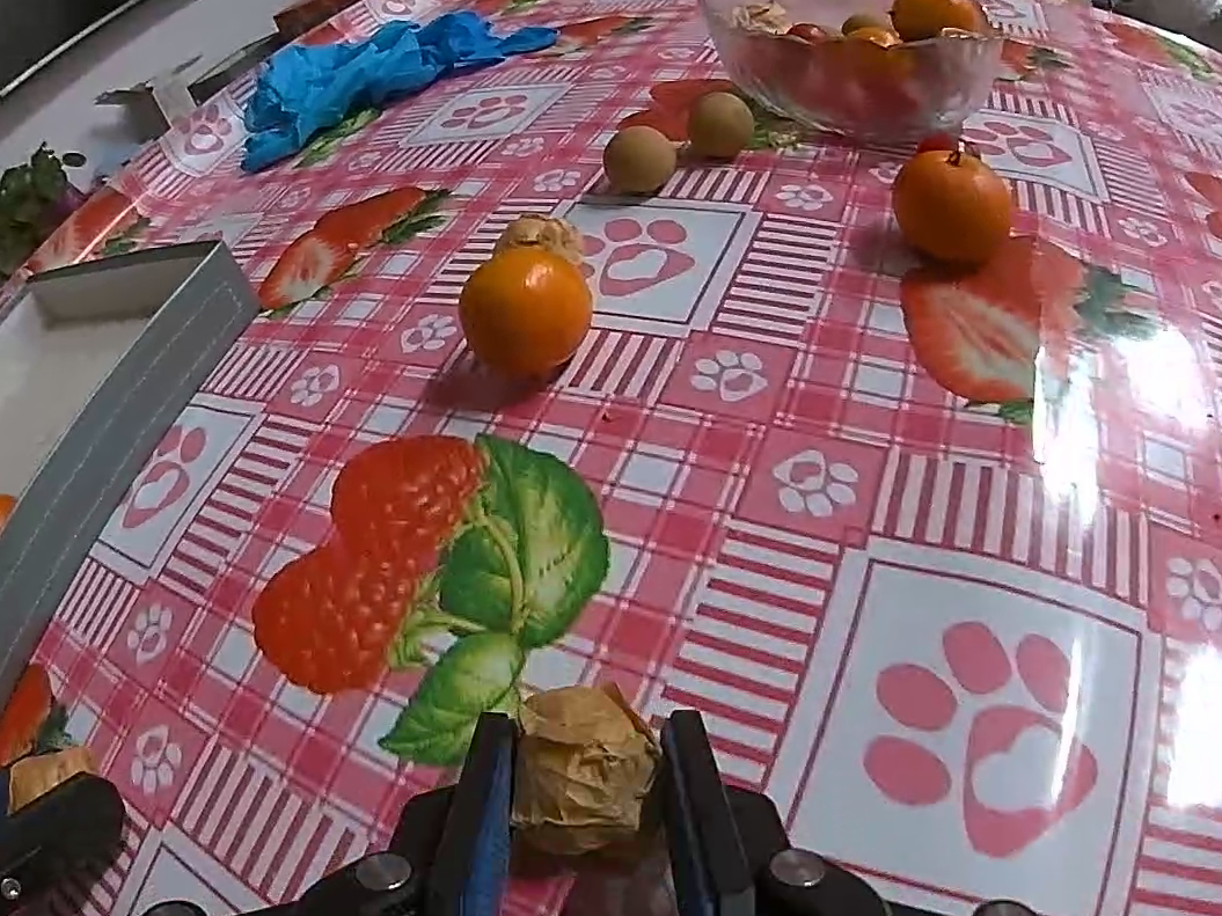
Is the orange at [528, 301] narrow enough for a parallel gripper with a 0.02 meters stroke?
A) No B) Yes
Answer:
A)
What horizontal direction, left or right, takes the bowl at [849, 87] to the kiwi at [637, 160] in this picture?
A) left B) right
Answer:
A)
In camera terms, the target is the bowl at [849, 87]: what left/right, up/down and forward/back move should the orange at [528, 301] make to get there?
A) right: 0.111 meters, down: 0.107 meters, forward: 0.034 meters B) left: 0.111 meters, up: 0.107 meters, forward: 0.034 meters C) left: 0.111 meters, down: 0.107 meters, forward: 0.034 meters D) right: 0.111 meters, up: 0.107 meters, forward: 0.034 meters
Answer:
D)
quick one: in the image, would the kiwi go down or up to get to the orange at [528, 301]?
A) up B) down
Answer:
B)
